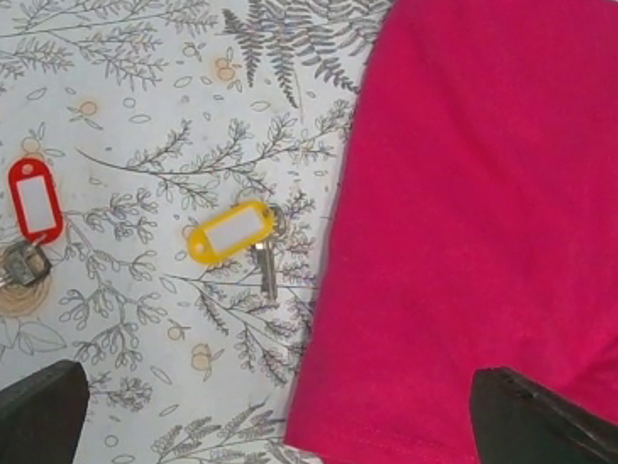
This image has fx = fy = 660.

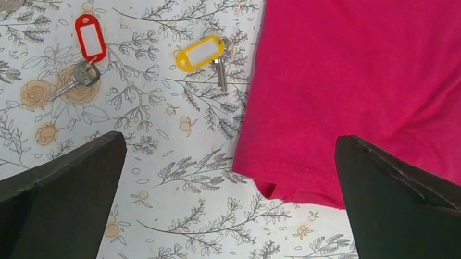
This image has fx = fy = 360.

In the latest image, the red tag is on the left.
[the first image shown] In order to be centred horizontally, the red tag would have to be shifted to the right.
